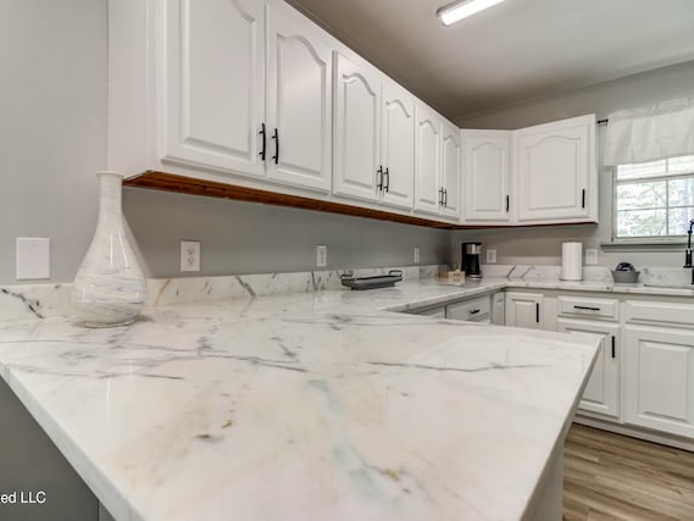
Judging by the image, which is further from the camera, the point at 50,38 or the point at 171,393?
the point at 50,38

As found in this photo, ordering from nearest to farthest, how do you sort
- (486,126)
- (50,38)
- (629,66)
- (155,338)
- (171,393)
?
(171,393)
(155,338)
(50,38)
(629,66)
(486,126)

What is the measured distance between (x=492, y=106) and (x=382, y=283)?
7.04 feet

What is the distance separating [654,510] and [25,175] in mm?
2692

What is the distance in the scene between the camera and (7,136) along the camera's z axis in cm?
102

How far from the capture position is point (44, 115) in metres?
1.09

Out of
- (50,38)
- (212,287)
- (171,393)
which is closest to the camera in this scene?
(171,393)

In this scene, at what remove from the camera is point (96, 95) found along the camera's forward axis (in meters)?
1.20

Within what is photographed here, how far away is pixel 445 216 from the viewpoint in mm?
2726

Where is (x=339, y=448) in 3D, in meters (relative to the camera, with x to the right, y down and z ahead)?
(-0.01, 0.18, 0.36)

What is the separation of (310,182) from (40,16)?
1007 millimetres

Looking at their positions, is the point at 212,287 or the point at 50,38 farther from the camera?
the point at 212,287

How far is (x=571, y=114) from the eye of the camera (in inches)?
117

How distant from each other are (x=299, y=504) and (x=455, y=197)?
9.14ft

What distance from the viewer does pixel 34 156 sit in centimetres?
107

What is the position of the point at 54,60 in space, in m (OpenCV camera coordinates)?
(-0.92, -0.63, 1.11)

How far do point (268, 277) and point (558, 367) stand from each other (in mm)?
1321

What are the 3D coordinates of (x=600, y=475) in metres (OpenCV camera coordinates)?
(1.26, 1.07, 1.89)

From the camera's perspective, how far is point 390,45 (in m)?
2.31

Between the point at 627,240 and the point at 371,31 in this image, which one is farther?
the point at 627,240

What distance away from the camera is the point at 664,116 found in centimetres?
256

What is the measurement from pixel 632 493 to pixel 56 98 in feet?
9.19

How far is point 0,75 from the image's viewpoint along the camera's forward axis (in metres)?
1.01
